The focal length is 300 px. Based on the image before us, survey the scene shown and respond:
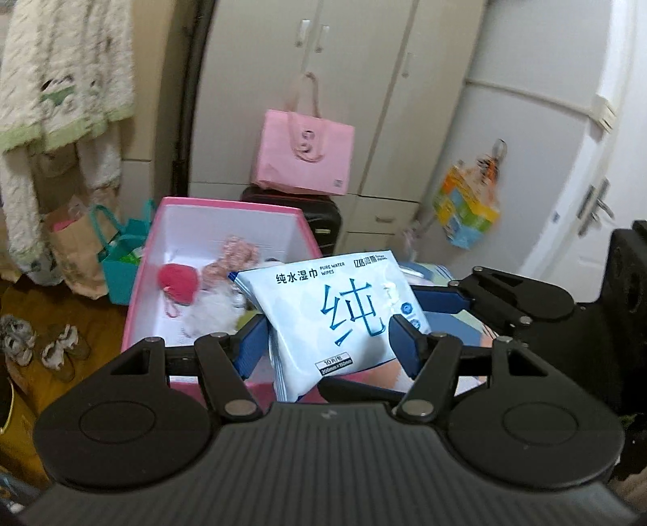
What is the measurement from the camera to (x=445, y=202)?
1.11m

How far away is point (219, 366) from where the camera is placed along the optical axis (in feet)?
0.26

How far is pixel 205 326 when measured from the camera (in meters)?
0.31

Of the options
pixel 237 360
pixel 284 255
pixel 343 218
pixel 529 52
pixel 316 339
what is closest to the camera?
pixel 237 360

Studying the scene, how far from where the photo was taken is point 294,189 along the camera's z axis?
1017mm

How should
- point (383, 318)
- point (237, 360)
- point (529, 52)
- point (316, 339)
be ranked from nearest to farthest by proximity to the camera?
1. point (237, 360)
2. point (316, 339)
3. point (383, 318)
4. point (529, 52)

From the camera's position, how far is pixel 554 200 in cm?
73.9

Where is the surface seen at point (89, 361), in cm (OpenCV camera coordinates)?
(-88.7, 41.3, 80.7)

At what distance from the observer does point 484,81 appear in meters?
1.02

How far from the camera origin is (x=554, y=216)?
2.457 feet

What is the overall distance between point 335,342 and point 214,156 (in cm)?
101.1

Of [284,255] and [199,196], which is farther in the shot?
[199,196]

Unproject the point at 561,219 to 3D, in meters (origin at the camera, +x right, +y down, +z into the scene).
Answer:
(0.761, -0.102, 0.760)

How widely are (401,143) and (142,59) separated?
1093 millimetres

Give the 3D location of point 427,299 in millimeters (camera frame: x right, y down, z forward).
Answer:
(68, 33, 195)

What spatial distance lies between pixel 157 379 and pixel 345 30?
1.13m

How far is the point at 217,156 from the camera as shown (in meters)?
1.00

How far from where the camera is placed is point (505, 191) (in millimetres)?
937

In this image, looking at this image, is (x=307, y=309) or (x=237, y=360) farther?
(x=307, y=309)

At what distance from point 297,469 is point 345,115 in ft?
3.78

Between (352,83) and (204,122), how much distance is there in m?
0.55

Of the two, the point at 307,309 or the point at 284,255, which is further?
the point at 284,255

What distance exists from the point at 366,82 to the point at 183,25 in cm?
78.0
